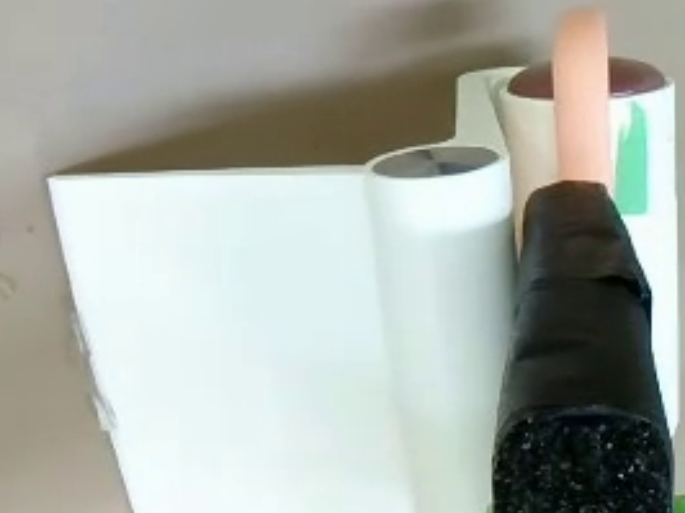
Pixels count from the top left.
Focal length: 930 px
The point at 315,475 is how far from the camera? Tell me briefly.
The z-distance from the camera to the point at 315,475 is 0.202 metres.
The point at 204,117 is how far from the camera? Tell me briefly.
The z-distance from the camera to the point at 204,117 is 0.226 metres.
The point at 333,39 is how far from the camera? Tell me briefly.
The z-distance from the camera to the point at 333,39 is 0.237 metres.
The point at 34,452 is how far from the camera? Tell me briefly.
The z-distance from the camera to the point at 34,452 is 0.222 metres.
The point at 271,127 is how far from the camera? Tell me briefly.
The z-distance from the camera to the point at 271,127 is 0.234 metres.
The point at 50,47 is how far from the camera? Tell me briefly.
The z-distance from the camera to the point at 50,47 is 0.206 metres.
